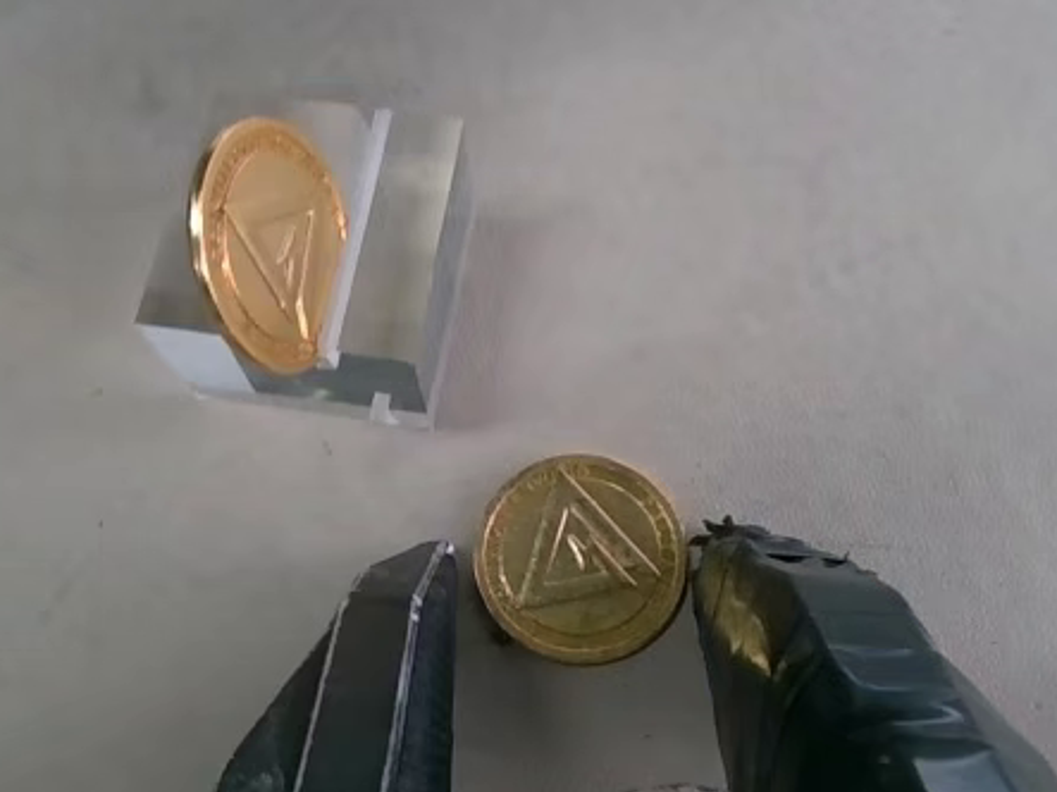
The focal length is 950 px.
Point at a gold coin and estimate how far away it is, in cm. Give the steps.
Pixel: (580, 561)
Opposite edges: (476, 559), (685, 559)
Apparent size = 685 - 476 = 209 px
Physical size: about 2.2 cm
Depth = focal length * physical size / apparent size = 950 * 2.2 / 209 = 10.0 cm
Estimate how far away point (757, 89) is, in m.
0.120
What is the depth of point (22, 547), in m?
0.108
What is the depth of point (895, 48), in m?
0.120
